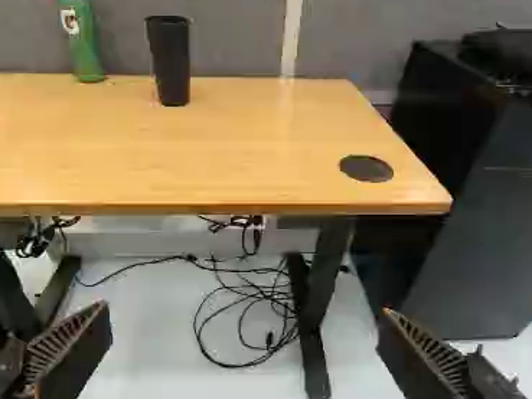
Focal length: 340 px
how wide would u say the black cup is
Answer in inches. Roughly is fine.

About 3 inches across.

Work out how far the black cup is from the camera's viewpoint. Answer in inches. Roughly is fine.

Roughly 27 inches from the viewpoint.

